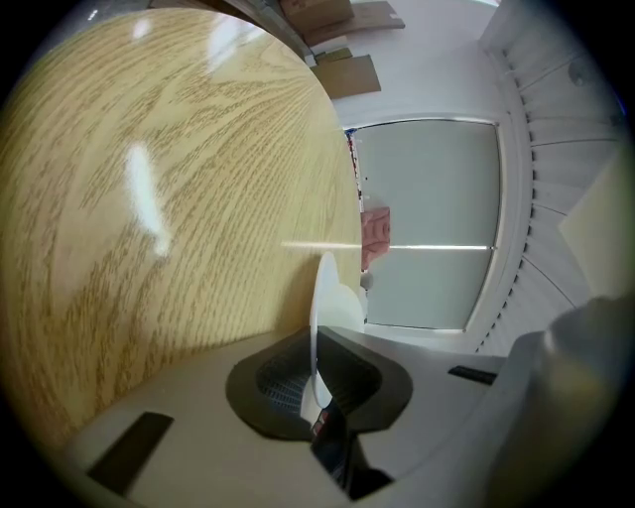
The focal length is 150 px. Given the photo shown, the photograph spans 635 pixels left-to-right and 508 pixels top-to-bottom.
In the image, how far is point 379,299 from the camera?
2471 mm

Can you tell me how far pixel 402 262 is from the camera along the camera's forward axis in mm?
2078

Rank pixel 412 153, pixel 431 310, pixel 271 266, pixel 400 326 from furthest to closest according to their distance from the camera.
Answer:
pixel 400 326, pixel 431 310, pixel 412 153, pixel 271 266

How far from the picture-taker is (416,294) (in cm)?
216.7

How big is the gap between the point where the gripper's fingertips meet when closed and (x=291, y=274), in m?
0.05

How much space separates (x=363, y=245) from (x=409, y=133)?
5.248 feet

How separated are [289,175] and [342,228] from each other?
165 mm

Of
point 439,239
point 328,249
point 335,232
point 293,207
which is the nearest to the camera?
point 293,207

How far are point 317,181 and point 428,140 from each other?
2281mm

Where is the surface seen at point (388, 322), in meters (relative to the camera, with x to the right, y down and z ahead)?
(1.429, 1.330, 2.600)

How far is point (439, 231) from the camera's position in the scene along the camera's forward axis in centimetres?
170.7

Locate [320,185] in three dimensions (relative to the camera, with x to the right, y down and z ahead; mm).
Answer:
(7, -79, 162)

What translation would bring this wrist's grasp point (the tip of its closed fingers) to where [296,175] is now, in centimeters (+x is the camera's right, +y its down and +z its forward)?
(-2.3, -11.8, 0.3)

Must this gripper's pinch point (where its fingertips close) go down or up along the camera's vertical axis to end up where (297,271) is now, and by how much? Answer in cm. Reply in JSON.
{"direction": "up", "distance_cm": 4.0}

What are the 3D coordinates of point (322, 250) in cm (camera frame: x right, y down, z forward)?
(0.9, -0.5, 17.1)

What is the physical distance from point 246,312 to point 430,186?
229.9cm

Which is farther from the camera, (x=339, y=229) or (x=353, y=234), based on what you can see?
(x=353, y=234)

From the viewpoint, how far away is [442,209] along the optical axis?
1.59m

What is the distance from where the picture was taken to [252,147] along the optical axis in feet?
0.24

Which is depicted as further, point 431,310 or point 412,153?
point 431,310

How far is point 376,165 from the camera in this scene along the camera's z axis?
5.607 ft

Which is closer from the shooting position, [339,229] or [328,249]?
[328,249]

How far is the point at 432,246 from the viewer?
1.82m

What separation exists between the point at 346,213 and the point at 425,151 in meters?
2.12

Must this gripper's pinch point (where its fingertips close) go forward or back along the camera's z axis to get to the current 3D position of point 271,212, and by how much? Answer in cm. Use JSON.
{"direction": "back", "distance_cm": 1.9}

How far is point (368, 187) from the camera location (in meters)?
1.86

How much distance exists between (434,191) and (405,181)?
1.338ft
